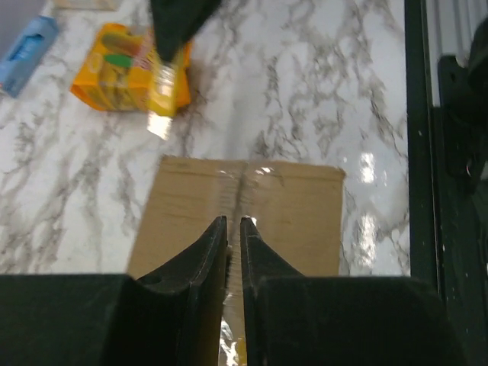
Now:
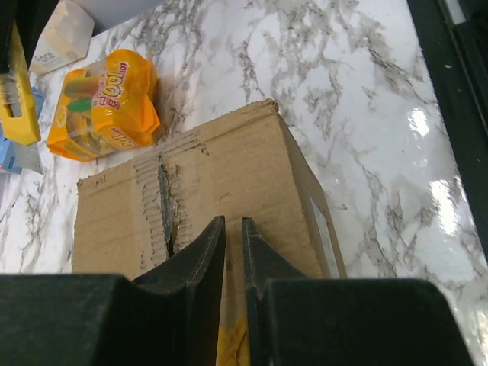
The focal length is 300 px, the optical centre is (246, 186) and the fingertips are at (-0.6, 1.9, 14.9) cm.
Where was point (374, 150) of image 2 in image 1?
[356, 178]
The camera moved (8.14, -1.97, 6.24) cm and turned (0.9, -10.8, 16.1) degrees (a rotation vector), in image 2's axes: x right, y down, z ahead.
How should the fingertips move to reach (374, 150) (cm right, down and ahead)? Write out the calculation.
Same point in image 1: (356, 178)
Lens distortion: small
With the camera's turn undone = (356, 178) rotated by (-0.9, 10.8, -16.1) degrees = (418, 141)
Shift in x = 418 - 374 = 44 px
Pixels from centre = 418 - 246 = 172 px
Depth = (focal length × move right - pixels from centre × move ahead) / shift = (300 × 8.14 - 172 × 6.24) / 44 = (2442 - 1073.28) / 44 = 1368.72 / 44 = 31.1 cm
Right of the camera ≈ 13.5 cm
Down from the camera ≈ -3.8 cm
Offset = (right, down, depth) - fingertips = (13.5, -3.8, 31.1) - (-0.6, 1.9, 14.9) = (14.1, -5.7, 16.2) cm
Would the fingertips close on that exact spot? no
